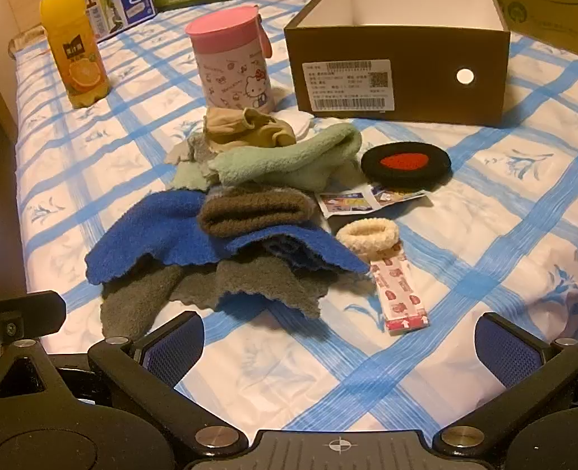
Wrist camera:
which one is more distant the red heart at <405, 163> or the orange juice bottle at <74, 43>
Answer in a sentence. That's the orange juice bottle.
Work out how far the pink-lidded Hello Kitty canister at <234, 63> is from the camera's viewpoint. Tell me briefly. Looks like 46 centimetres.
Let me know the depth of the blue towel at <155, 236>. Tell me briefly. Looks like 36 centimetres.
Range to the checked sheet at <536, 192>? Tell me briefly. Depth: 35 centimetres.
When you look at this picture and think about how far things are from the camera, which would you say is nearer, the grey towel at <161, 293> or the open empty brown box at <396, 90>? Answer in a sentence. The grey towel is closest.
